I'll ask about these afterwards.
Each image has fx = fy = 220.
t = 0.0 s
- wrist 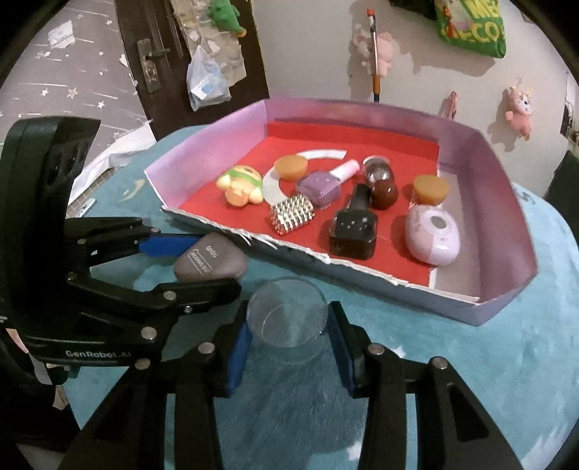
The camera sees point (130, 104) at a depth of 48.4 cm.
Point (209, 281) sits 12.4 cm from the camera.
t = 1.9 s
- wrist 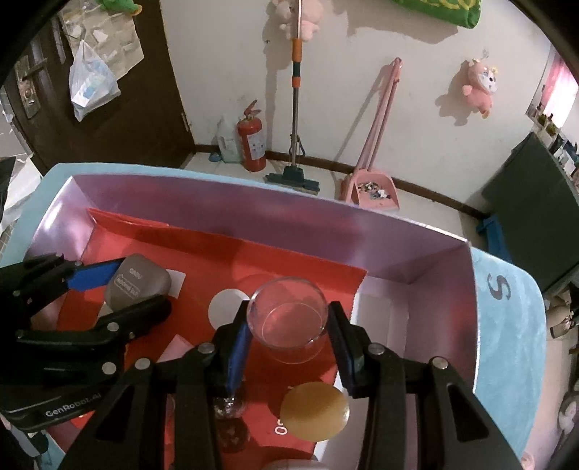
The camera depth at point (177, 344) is 11.6 cm.
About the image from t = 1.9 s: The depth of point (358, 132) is 93.2 cm.
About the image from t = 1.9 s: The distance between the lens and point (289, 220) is 11.7 cm.
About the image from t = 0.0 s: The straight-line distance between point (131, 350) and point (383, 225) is 19.1 cm.
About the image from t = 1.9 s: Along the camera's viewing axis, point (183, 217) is 13.8 cm out.
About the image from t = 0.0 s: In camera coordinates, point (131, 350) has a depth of 6.7 cm.
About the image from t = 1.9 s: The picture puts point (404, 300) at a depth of 14.4 cm.
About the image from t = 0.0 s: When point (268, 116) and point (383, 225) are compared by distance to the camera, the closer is point (383, 225).
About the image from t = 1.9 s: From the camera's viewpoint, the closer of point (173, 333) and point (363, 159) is point (173, 333).
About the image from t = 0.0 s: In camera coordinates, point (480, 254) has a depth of 13.9 cm.
